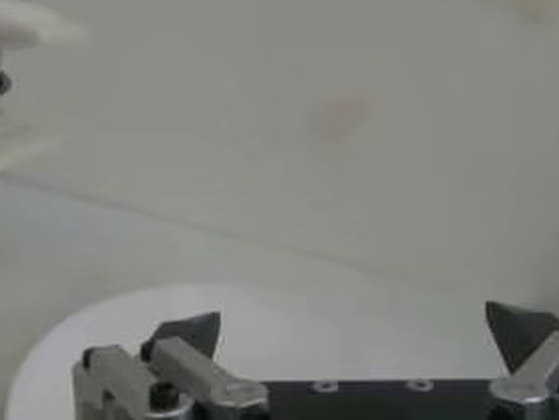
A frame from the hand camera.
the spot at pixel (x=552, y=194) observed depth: 67.6 centimetres.
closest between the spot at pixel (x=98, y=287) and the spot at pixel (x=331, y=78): The spot at pixel (x=98, y=287).
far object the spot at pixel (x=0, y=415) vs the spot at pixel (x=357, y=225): The spot at pixel (x=357, y=225).
